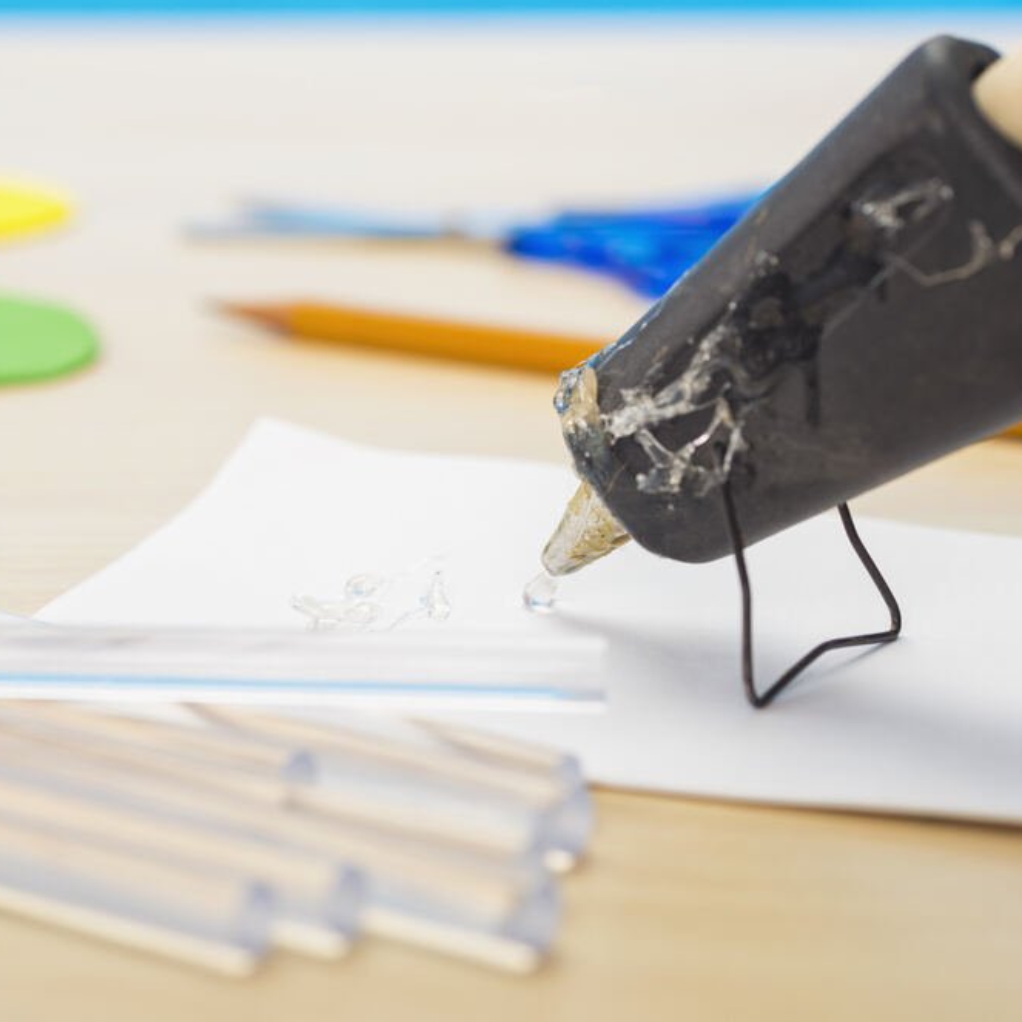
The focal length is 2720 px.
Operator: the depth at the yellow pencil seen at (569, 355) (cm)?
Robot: It's about 49 cm away.
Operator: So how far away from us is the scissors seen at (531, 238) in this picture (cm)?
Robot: 56 cm, roughly.
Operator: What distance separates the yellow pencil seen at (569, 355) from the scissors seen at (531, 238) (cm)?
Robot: Roughly 8 cm in a straight line.
